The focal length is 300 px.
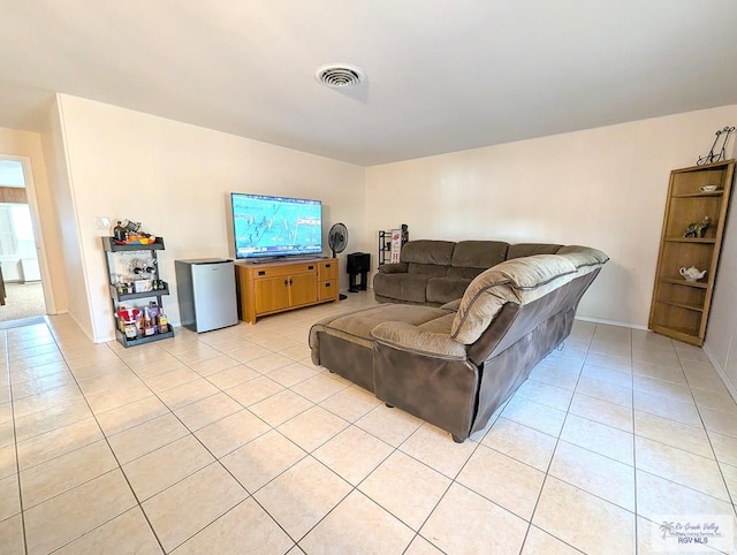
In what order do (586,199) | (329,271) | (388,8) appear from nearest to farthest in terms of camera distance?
(388,8), (586,199), (329,271)

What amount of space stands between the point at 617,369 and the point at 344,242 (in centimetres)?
378

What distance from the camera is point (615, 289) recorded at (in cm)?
358

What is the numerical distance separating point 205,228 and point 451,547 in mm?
3820

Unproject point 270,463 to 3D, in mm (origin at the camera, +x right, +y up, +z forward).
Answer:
(-490, -926, 1508)

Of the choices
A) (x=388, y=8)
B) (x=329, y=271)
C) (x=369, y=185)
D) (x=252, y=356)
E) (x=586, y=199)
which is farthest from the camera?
(x=369, y=185)

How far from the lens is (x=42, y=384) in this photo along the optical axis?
2.28m

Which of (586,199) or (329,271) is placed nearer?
(586,199)

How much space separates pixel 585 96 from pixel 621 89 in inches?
9.5

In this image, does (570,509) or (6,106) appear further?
(6,106)

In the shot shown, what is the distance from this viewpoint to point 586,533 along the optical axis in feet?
3.80

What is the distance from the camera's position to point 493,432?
175 cm

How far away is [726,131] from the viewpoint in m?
2.90

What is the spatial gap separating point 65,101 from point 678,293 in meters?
6.28

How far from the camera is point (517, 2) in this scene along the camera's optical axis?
1541 mm

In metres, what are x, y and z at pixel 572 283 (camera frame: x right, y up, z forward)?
(1.30, -0.04, 1.93)

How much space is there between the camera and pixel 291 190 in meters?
4.57

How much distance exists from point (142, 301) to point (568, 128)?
521 cm

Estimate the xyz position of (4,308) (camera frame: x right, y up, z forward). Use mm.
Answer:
(-5434, -455, 4516)

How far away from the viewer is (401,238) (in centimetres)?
518

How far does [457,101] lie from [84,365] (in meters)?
3.99

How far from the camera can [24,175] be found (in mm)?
3725

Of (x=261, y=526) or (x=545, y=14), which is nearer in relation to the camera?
(x=261, y=526)
